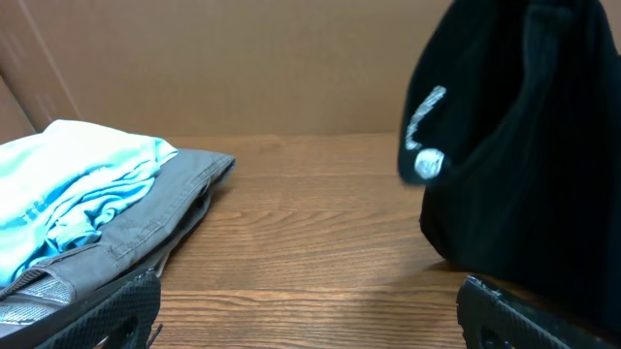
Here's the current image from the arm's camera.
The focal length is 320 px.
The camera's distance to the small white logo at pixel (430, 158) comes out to 6.5 in.
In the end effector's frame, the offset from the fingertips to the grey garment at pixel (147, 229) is 5.9 in left, 3.9 in down and 6.5 in forward.
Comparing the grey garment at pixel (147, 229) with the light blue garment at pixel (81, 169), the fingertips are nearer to the grey garment.
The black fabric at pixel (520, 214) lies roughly 8.5 in from the fingertips.
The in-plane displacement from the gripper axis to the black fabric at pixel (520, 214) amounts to 6.3 in right and 2.4 in down.
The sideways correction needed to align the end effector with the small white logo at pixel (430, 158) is 2.5 in right.
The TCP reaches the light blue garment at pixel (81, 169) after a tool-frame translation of 9.0 in left, 2.3 in down and 8.2 in forward.
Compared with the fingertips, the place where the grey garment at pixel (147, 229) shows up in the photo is higher.
